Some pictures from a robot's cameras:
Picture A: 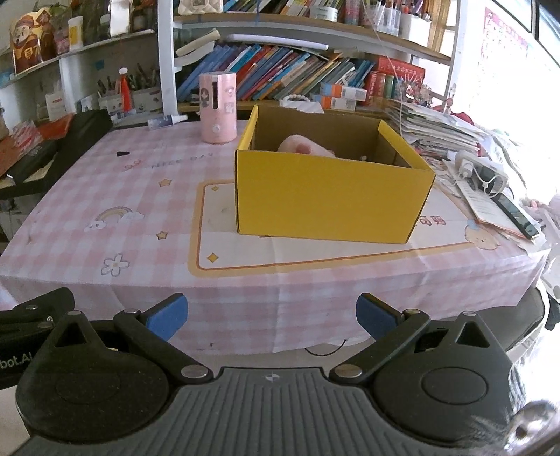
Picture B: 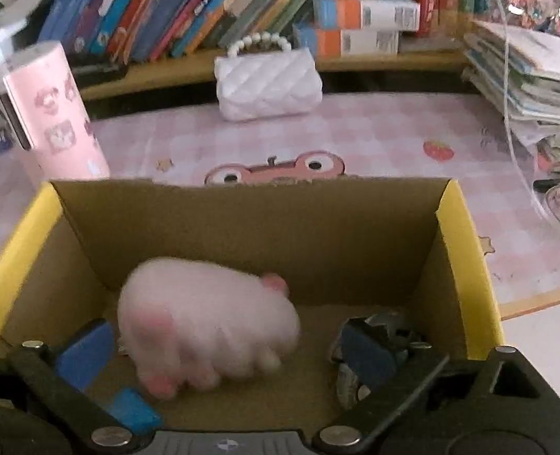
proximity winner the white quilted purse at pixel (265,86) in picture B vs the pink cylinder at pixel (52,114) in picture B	The pink cylinder.
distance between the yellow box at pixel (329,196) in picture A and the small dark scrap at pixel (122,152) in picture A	49.9 centimeters.
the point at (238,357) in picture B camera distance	20.3 centimeters.
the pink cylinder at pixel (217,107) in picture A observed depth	50.7 centimeters.
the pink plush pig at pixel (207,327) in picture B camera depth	19.6 centimeters.
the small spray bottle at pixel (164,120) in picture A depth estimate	64.8 centimeters.
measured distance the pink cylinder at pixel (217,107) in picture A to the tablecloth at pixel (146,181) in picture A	22.2 centimeters.
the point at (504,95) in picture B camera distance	36.6 centimeters.
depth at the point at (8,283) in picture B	16.7 centimeters.
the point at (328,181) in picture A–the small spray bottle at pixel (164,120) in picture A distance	57.9 centimeters.
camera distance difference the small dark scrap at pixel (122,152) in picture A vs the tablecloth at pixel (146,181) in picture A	9.4 centimeters.
